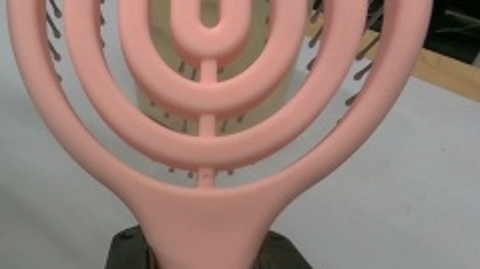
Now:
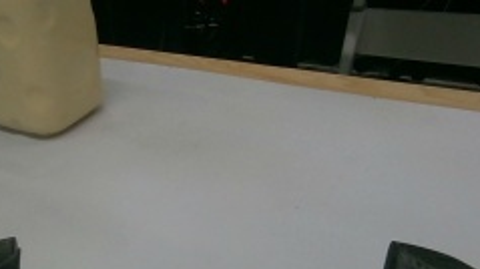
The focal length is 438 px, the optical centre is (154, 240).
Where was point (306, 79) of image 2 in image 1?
out of view
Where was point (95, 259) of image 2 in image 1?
out of view
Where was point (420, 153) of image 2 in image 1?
out of view
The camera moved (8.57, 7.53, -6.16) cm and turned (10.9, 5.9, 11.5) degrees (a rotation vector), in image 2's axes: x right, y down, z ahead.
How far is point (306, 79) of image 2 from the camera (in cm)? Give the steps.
In image 1: out of view, so can't triangulate
Depth ≈ 46.3 cm
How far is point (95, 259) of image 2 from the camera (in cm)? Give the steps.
In image 1: out of view, so can't triangulate
Depth ≈ 23.6 cm
